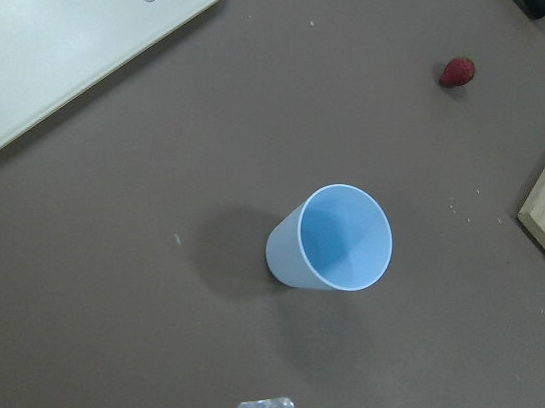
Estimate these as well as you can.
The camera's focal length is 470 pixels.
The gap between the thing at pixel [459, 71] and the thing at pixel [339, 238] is 24 centimeters.
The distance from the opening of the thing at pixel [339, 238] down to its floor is 8 centimeters.
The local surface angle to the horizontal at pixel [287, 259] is 82 degrees.
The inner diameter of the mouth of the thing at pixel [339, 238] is 7 centimeters.
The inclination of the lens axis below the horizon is 62 degrees.
